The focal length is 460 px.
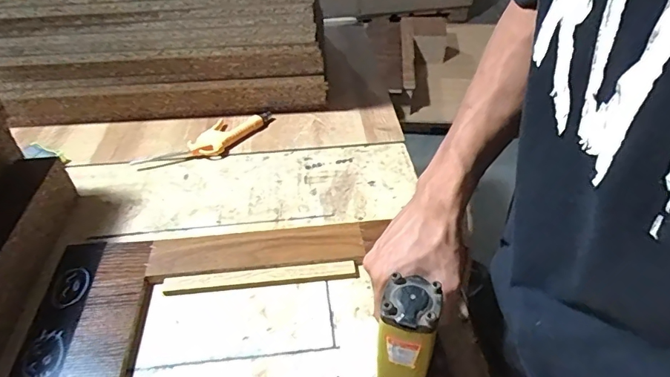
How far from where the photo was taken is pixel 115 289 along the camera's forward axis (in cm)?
53.4

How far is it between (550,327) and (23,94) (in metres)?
0.889

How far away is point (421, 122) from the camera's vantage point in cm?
221.0

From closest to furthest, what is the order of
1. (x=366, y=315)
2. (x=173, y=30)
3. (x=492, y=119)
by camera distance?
1. (x=492, y=119)
2. (x=366, y=315)
3. (x=173, y=30)

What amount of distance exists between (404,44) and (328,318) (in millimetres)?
2271

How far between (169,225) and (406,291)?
1.336 ft

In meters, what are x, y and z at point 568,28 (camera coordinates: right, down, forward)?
(0.127, -0.087, 0.256)

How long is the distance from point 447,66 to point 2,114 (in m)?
2.405

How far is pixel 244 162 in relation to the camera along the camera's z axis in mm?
755

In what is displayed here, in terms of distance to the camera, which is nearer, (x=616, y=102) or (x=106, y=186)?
(x=616, y=102)

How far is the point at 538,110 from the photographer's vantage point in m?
0.292

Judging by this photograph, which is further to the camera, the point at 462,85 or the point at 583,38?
the point at 462,85

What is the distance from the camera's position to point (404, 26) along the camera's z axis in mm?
2762

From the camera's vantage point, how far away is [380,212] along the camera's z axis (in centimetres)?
65.4

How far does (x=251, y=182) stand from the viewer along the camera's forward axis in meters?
0.710

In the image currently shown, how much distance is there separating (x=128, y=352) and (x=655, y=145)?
0.489 m

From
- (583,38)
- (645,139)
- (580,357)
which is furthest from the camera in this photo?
(580,357)

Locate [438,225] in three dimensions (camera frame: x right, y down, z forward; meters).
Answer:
(0.086, 0.031, 0.384)

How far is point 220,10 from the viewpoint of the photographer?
2.354ft

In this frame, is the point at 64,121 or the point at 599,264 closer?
the point at 599,264

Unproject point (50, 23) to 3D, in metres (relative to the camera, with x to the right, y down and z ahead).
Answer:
(-0.449, -0.260, 0.713)

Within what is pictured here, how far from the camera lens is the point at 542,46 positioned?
11.04 inches

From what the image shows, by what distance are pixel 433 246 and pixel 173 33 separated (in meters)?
0.576
